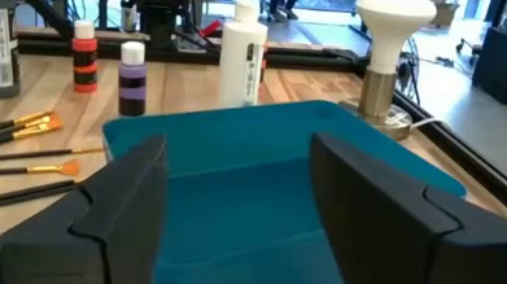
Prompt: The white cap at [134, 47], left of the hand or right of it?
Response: left

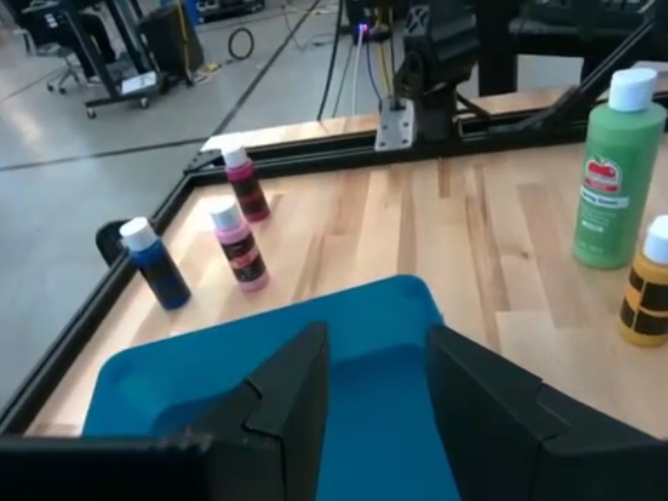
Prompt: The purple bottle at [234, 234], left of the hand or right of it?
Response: left

